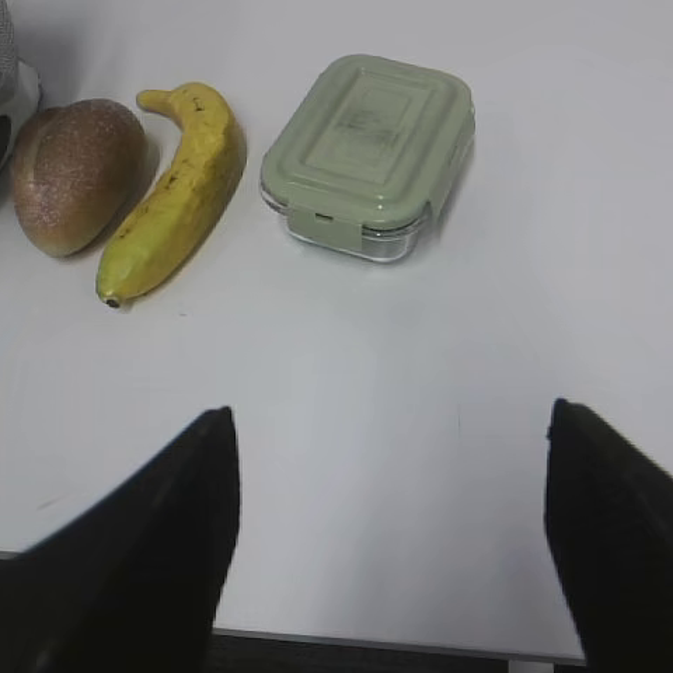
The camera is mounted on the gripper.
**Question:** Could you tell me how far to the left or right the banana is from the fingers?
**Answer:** left 12.4 centimetres

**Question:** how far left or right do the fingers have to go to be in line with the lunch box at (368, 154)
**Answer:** left 0.8 centimetres

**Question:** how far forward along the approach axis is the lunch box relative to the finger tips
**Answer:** 30.8 centimetres

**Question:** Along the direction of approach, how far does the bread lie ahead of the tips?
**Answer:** 30.3 centimetres

